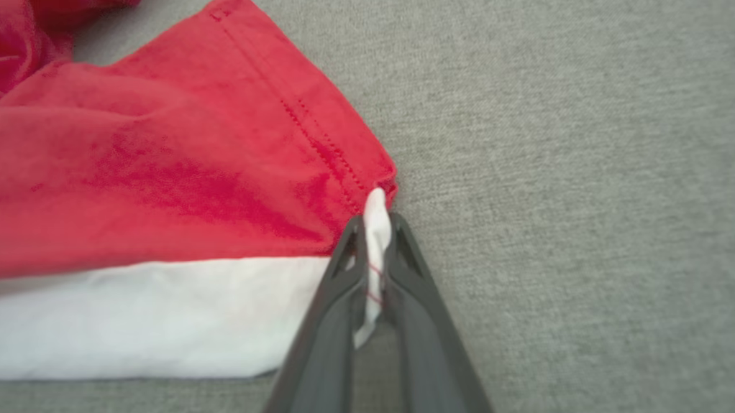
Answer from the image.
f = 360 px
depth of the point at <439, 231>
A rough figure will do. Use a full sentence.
The distance from the camera to the point at <439, 231> is 94 millimetres.

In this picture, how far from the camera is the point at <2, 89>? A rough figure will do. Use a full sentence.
Looking through the camera, the point at <2, 89> is about 145 millimetres away.

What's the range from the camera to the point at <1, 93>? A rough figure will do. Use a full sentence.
The distance from the camera to the point at <1, 93> comes out to 144 millimetres.

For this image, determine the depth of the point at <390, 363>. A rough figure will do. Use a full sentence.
The photo places the point at <390, 363> at a depth of 84 millimetres.

